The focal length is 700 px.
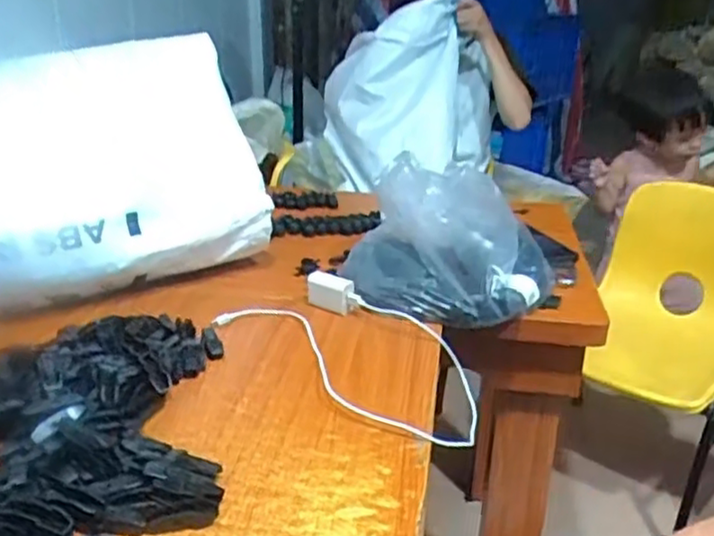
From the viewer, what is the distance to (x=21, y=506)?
487mm

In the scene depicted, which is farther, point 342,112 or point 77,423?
point 342,112

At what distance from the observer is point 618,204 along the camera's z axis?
1.76m

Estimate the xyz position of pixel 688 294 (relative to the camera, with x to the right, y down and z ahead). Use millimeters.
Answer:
(765, 61, 1610)

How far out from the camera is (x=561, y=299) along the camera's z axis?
90.0 cm

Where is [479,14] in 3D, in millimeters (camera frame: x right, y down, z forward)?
(291, -601, 1654)

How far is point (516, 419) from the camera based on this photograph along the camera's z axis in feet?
3.34

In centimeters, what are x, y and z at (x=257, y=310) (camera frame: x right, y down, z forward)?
(-11.8, 5.1, 82.5)

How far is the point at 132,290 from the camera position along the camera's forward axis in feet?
2.90

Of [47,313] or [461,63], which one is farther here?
[461,63]

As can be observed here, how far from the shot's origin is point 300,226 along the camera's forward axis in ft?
3.59

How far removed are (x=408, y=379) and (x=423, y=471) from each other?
0.15 m

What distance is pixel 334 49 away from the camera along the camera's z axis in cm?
283.1

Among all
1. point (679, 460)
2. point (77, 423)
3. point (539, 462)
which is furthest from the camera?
point (679, 460)

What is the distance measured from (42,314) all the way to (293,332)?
29.8 centimetres

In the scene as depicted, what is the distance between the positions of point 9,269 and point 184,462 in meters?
0.35

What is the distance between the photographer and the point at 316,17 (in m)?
2.77

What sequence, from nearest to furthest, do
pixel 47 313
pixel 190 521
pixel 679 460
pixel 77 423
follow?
pixel 190 521, pixel 77 423, pixel 47 313, pixel 679 460

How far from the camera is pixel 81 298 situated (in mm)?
834

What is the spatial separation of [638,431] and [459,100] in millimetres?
887

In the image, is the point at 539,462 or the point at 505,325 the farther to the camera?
the point at 539,462

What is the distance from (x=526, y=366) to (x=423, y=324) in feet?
0.54

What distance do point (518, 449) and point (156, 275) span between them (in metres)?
0.59
